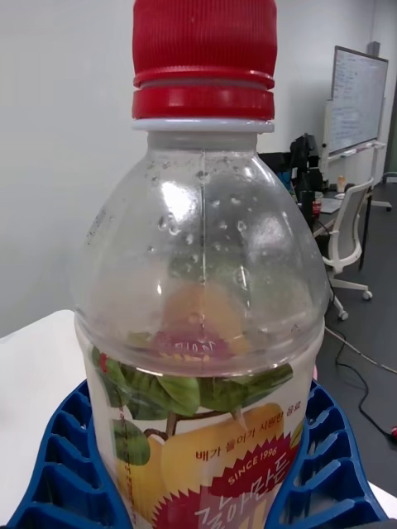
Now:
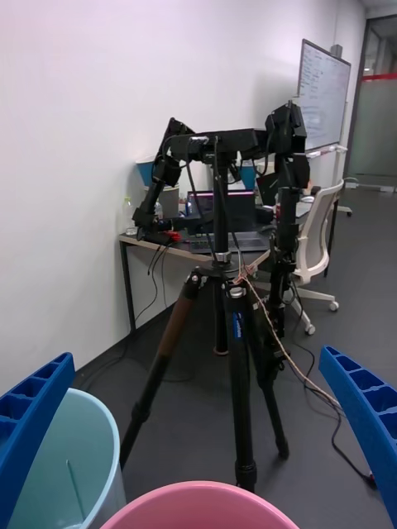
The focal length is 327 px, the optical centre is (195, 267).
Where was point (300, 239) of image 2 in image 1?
[332, 232]
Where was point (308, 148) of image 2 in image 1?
[343, 147]
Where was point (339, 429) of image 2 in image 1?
[366, 398]
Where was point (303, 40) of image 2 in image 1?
[336, 47]
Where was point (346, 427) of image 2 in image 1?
[372, 396]
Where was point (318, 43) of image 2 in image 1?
[352, 45]
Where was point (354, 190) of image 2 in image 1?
[395, 184]
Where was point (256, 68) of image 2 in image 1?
[291, 76]
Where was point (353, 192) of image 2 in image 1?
[394, 186]
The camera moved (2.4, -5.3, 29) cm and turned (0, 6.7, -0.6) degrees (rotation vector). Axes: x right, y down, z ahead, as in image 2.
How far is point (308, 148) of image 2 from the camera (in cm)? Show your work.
Match in image 1: (343, 147)
Lens distortion: small
With the camera's turn undone = (343, 147) rotated by (0, -6.7, 0.6) degrees = (300, 154)
Parallax in x = 300 - 308 = -8 px, too small to triangulate
Estimated depth ~ 322.2 cm
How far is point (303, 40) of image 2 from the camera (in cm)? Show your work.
Match in image 1: (336, 47)
Lens distortion: too large to triangulate
Estimated depth ~ 261.9 cm
